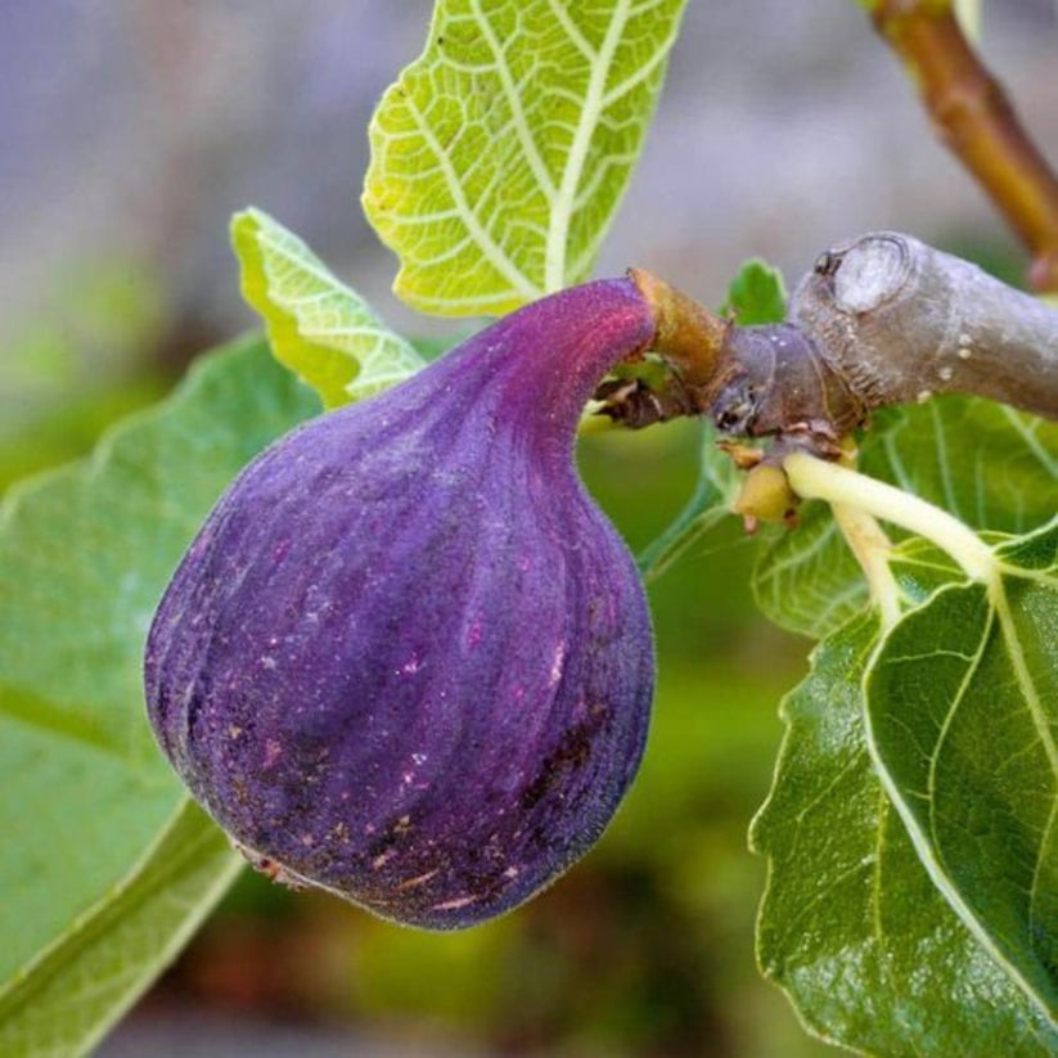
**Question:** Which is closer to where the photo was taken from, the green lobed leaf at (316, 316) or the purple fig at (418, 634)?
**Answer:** The purple fig.

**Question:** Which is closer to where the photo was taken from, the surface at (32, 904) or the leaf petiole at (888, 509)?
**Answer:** The leaf petiole at (888, 509).

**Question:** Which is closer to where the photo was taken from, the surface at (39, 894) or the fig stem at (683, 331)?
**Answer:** The fig stem at (683, 331).

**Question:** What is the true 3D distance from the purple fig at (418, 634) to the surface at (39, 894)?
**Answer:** 13.1 cm.

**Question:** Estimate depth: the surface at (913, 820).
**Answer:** 24.7 cm.

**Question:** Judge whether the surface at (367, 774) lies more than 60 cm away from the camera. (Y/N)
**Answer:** N.

